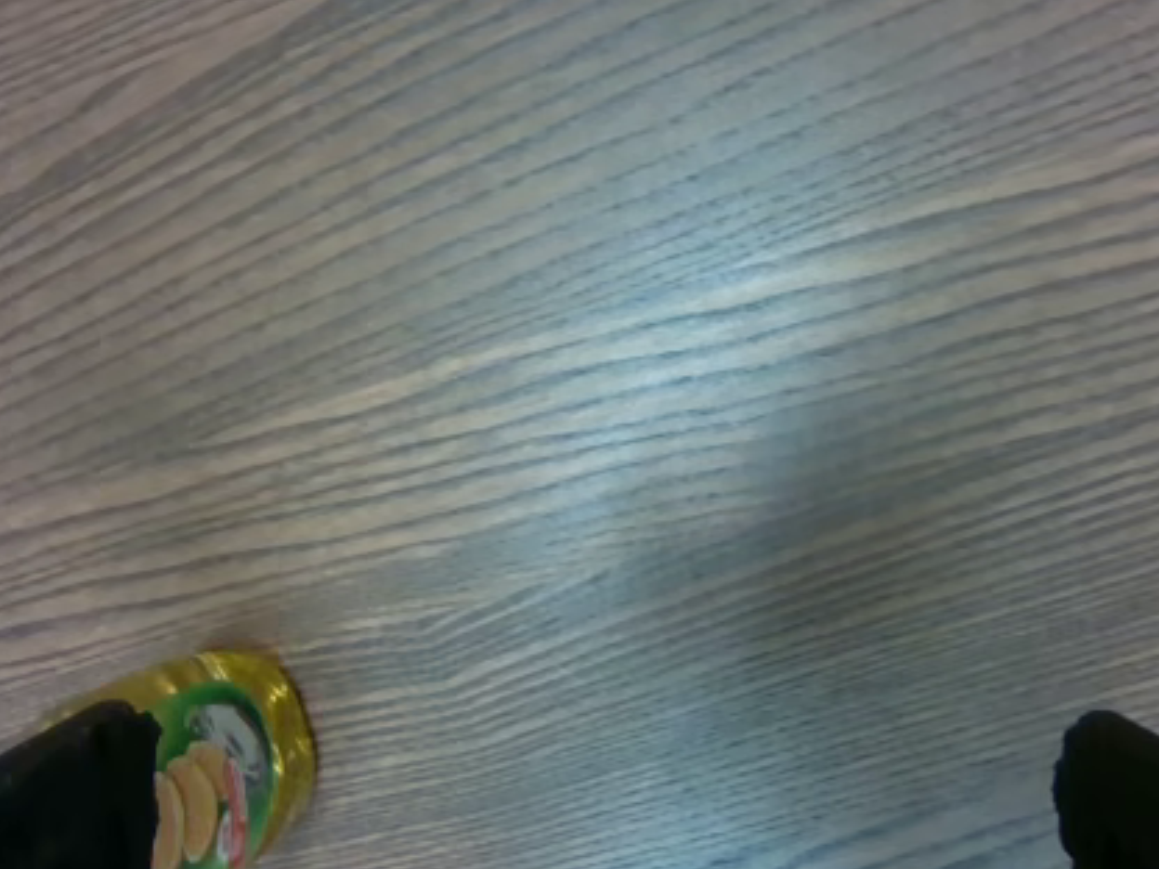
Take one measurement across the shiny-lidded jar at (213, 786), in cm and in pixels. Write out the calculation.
Physical size ≈ 6.2 cm
Edges: (173, 660), (240, 867)
Apparent size = √((240 − 173)² + (867 − 660)²) = 218 px
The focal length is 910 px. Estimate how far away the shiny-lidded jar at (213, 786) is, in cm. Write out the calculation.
Distance from the camera = focal length × physical size ÷ apparent size = 910 × 6.2 ÷ 218 = 25.9 cm
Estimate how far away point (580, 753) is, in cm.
26.8
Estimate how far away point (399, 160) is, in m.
0.273
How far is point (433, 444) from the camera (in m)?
0.273
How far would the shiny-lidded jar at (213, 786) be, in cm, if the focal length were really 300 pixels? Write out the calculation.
Distance from the camera = focal length × physical size ÷ apparent size = 300 × 6.2 ÷ 218 = 8.5 cm
